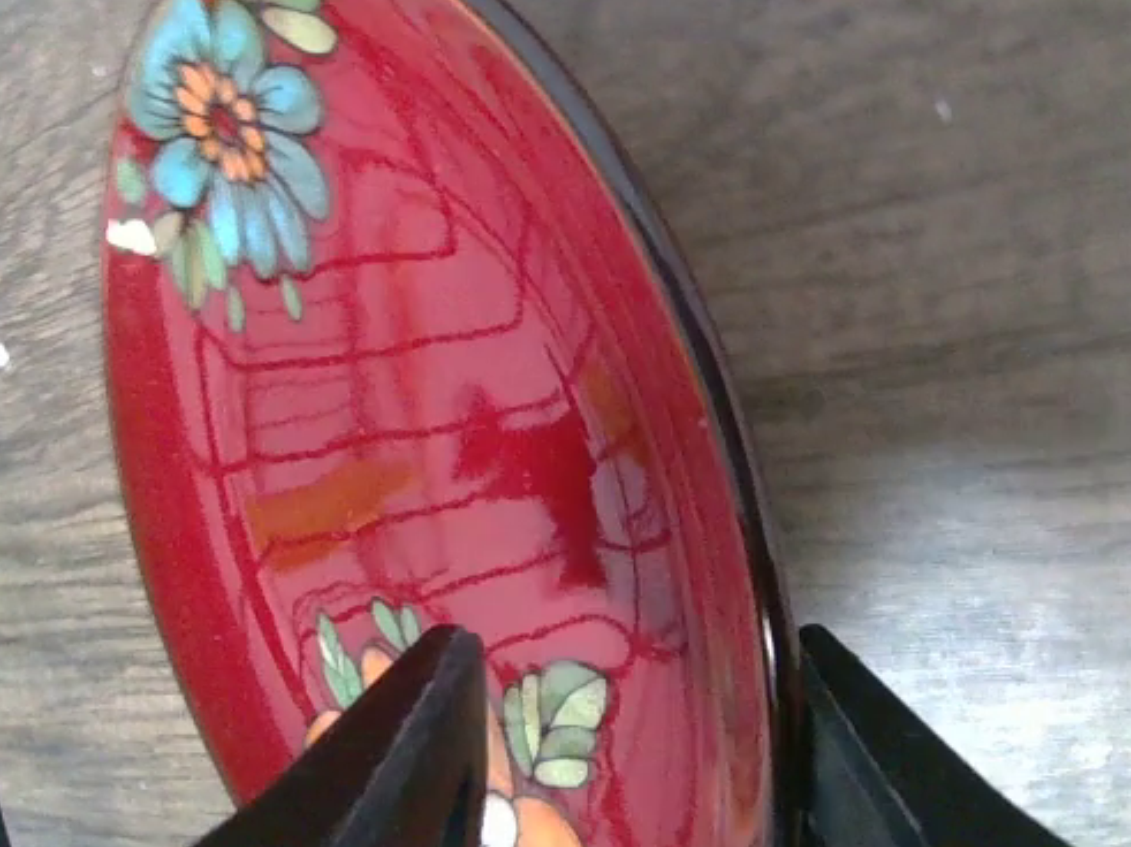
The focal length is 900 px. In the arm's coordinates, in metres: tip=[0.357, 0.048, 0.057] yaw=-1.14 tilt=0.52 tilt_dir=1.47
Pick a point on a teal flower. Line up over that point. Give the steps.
Teal flower: at (229, 116)
Going straight down, the gripper lands at: (689, 612)
Gap right in the picture ~ -0.086 m
Gap up in the picture ~ 0.064 m
Picture right, in the arm's axes = (cos(yaw), sin(yaw)) = (cos(-1.14), sin(-1.14)) = (0.418, -0.909)
Picture up, in the arm's axes = (-sin(yaw), cos(yaw)) = (0.909, 0.418)
Move = gap right * picture right + gap up * picture up = -0.086 * (0.418, -0.909) + 0.064 * (0.909, 0.418) = (0.022, 0.105) m
Goal = tip + move = (0.357, 0.048) + (0.022, 0.105) = (0.379, 0.153) m
Length of the move = sqrt(0.022**2 + 0.105**2) = 0.107 m
Lined up to begin with (within 0.02 m)? 0.107 >= 0.02, so no
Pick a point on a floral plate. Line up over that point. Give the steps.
Floral plate: at (418, 390)
Going straight down, the gripper lands at: (689, 612)
Gap right in the picture ~ -0.052 m
Gap up in the picture ~ 0.021 m
Picture right, in the arm's axes = (cos(yaw), sin(yaw)) = (cos(-1.14), sin(-1.14)) = (0.418, -0.909)
Picture up, in the arm's axes = (-sin(yaw), cos(yaw)) = (0.909, 0.418)
Move = gap right * picture right + gap up * picture up = -0.052 * (0.418, -0.909) + 0.021 * (0.909, 0.418) = (-0.003, 0.056) m
Goal = tip + move = (0.357, 0.048) + (-0.003, 0.056) = (0.354, 0.104) m
Length of the move = sqrt((-0.003)**2 + 0.056**2) = 0.056 m
Lined up to begin with (within 0.02 m)? 0.056 >= 0.02, so no
